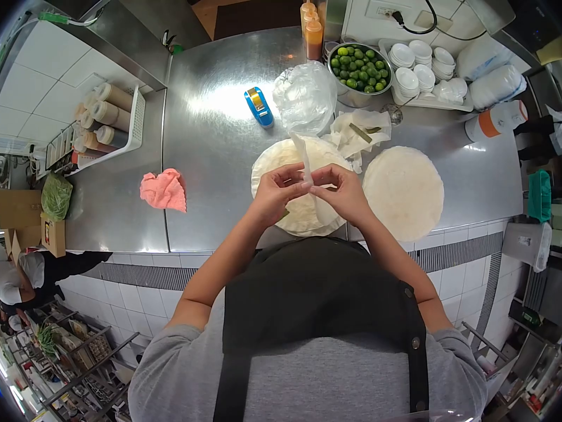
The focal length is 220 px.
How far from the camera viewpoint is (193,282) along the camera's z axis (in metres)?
0.379

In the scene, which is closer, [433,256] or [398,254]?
[398,254]

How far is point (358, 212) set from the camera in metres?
0.356

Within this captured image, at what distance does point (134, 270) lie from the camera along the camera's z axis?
165.6 cm

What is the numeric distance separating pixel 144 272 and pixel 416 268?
204.1cm

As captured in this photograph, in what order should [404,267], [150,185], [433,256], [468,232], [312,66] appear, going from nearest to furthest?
[404,267] < [312,66] < [150,185] < [468,232] < [433,256]

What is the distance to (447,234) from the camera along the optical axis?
133.1 cm

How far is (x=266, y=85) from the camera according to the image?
58.2 cm

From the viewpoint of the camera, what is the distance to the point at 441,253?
5.277 feet

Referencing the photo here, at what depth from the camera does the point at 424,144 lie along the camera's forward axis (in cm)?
53.3

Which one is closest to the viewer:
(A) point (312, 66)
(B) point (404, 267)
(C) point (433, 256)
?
(B) point (404, 267)

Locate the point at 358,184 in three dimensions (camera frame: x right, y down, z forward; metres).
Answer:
(0.142, -0.048, 0.377)

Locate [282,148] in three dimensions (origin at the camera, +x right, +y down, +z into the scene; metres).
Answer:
(0.003, -0.168, 0.564)

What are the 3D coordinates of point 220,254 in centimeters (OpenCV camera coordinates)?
(-11.3, 8.2, 39.0)

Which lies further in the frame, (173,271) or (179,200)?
(173,271)

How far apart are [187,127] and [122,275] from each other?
190.0 centimetres

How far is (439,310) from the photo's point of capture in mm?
279

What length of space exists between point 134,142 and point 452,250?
2.532 meters

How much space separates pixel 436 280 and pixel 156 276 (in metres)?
2.424

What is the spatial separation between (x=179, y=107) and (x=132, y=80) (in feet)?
0.683

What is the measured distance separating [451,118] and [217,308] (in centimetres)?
84.6

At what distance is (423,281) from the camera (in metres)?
0.325

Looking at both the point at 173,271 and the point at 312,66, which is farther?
the point at 173,271
